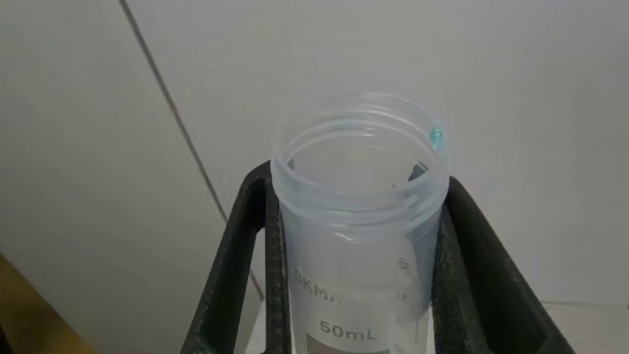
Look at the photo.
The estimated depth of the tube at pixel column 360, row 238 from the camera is 0.102m.
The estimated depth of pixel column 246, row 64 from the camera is 0.449m.
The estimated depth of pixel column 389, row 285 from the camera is 0.108m.
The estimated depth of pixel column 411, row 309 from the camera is 0.114m.
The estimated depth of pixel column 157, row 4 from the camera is 0.427m.
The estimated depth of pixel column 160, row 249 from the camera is 0.707m.
